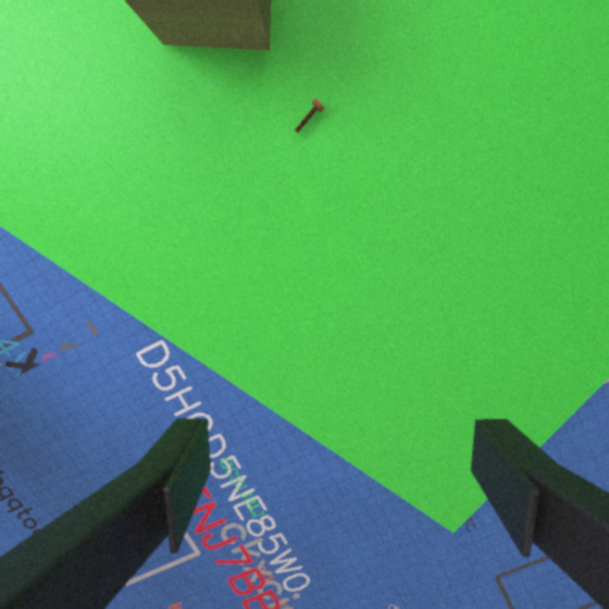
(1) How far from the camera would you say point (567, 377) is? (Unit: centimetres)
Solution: 24
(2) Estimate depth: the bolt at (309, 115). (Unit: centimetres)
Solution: 21
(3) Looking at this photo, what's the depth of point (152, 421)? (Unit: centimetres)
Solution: 26
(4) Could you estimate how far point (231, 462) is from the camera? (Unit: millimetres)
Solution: 264
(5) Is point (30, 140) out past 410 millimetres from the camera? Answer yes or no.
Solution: no
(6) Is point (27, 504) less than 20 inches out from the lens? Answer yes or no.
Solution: yes
